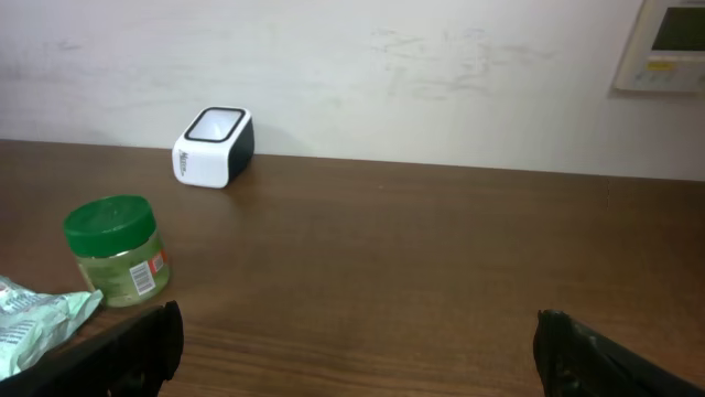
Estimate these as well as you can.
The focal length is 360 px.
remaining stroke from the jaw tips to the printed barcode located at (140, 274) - 18 cm.
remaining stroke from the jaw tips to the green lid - 18 cm.
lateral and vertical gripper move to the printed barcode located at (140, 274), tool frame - Left: 19 cm and down: 12 cm.
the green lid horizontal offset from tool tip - Left: 20 cm.
